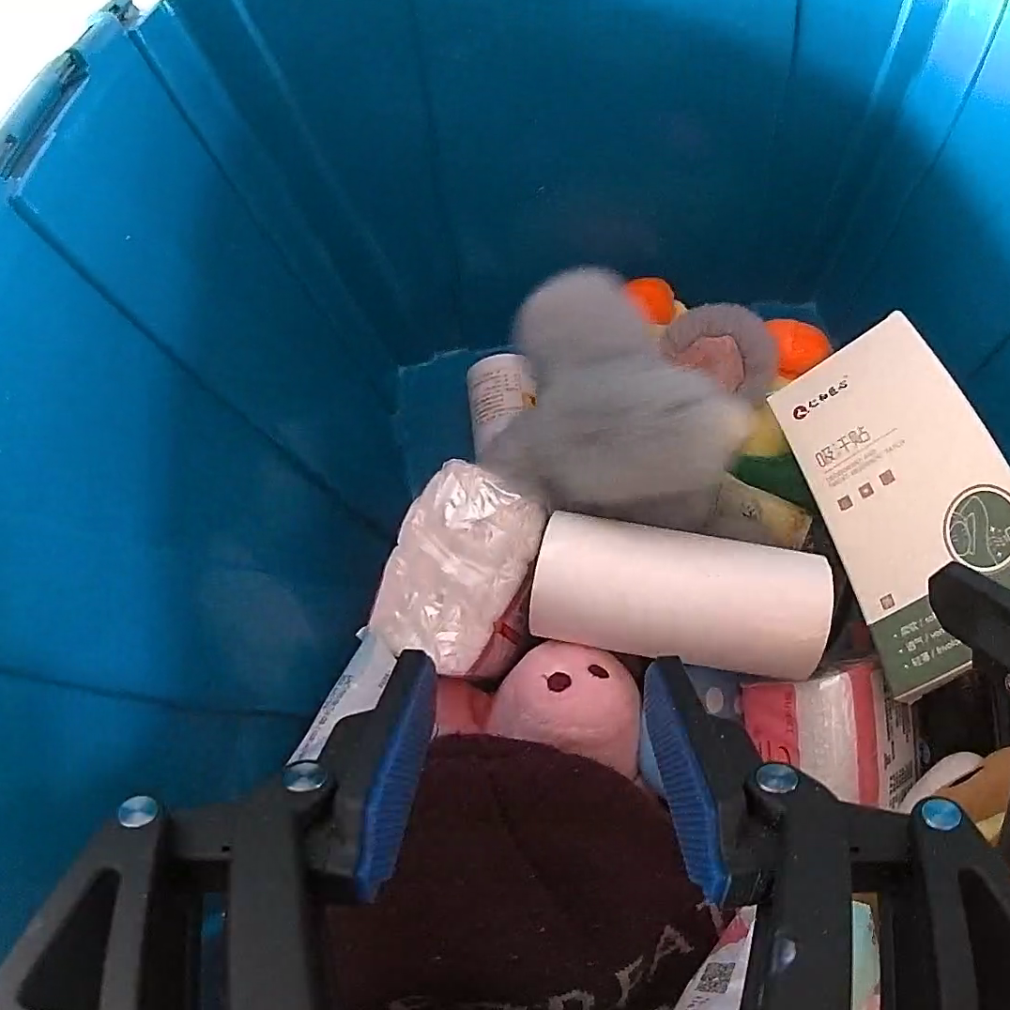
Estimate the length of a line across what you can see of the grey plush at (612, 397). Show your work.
Actual size: about 7.5 cm
Opposite edges: (535, 379), (746, 429)
Size in the image = sqrt((746 - 535)^2 + (429 - 379)^2) = 217 px
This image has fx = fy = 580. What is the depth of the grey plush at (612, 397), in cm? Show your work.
Distance = focal length * actual size / size in the image = 580 * 7.5 / 217 = 20.0 cm
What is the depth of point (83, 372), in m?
0.107
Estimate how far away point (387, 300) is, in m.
0.311
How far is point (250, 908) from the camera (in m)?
0.048
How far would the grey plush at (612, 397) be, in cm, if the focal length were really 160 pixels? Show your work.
Distance = focal length * actual size / size in the image = 160 * 7.5 / 217 = 5.5 cm
